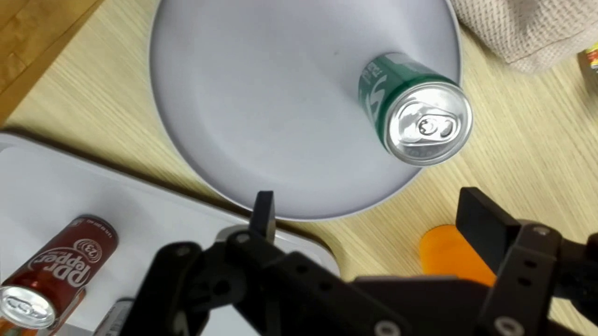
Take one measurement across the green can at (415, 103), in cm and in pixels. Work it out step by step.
Actual size ≈ 5.4 cm
Edge pixels: (388, 151), (434, 71)
Size in pixels = √((434 − 388)² + (151 − 71)²) = 92 px
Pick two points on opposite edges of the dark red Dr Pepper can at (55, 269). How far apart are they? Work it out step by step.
Actual size ≈ 5.4 cm
Edge pixels: (38, 251), (78, 293)
Size in pixels = √((78 − 38)² + (293 − 251)²) = 58 px
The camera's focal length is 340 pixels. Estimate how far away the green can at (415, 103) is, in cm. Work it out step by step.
Distance = focal length × actual size / size in pixels = 340 × 5.4 / 92 = 20.0 cm
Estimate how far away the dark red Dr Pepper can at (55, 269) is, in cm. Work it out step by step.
Distance = focal length × actual size / size in pixels = 340 × 5.4 / 58 = 31.7 cm
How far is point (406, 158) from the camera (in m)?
0.21
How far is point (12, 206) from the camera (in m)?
0.39
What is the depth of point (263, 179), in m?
0.34
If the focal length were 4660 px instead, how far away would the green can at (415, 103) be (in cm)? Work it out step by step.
Distance = focal length × actual size / size in pixels = 4660 × 5.4 / 92 = 273.5 cm
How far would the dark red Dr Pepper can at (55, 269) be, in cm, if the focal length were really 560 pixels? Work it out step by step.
Distance = focal length × actual size / size in pixels = 560 × 5.4 / 58 = 52.1 cm
